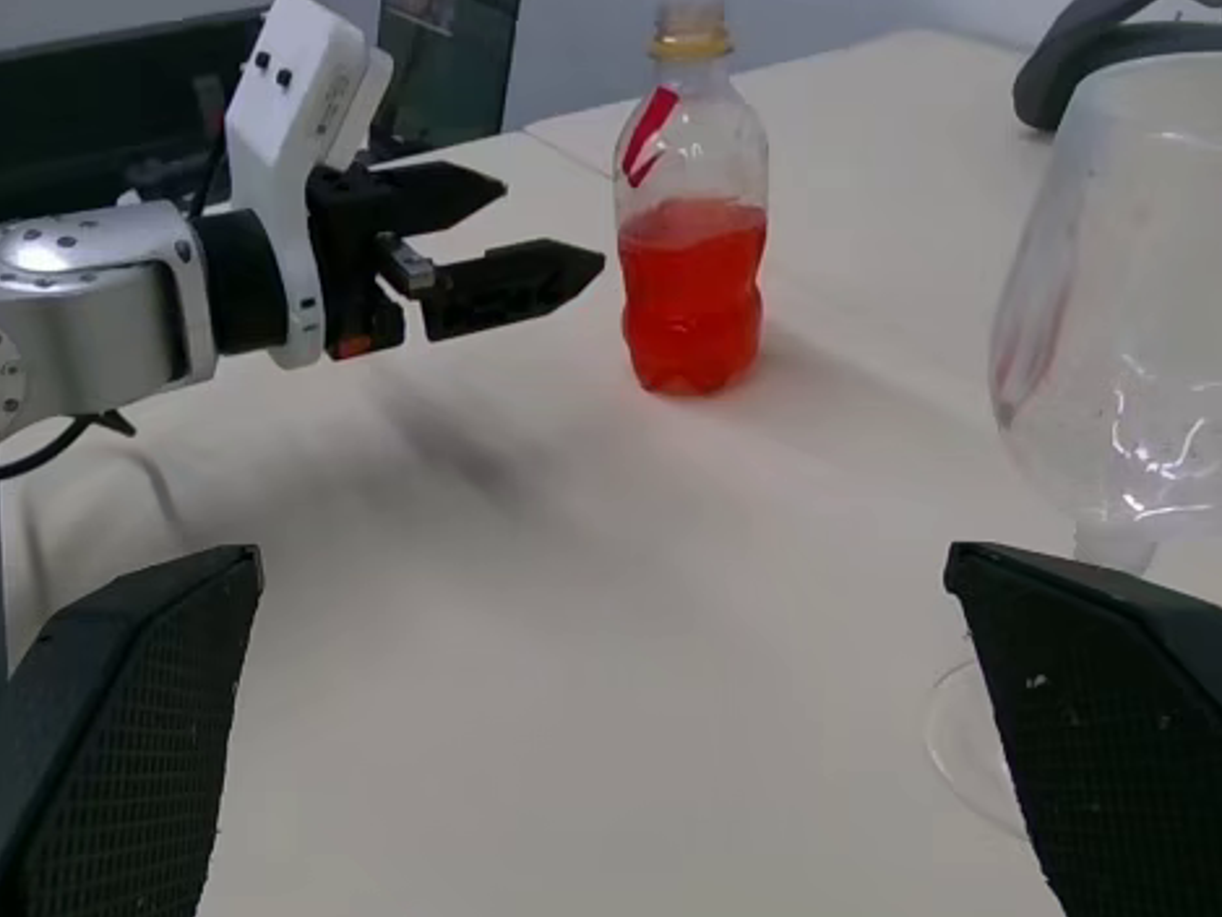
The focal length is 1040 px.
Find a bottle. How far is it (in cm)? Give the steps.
Location: (691, 155)
Opposite edges: (691, 3), (691, 392)
Apparent size = 392 − 3 = 389 px
Real size ≈ 15.7 cm
Depth = focal length × real size ÷ apparent size = 1040 × 15.7 ÷ 389 = 42.0 cm
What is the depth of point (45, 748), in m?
0.06
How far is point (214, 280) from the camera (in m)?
0.35
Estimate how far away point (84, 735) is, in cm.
6.5
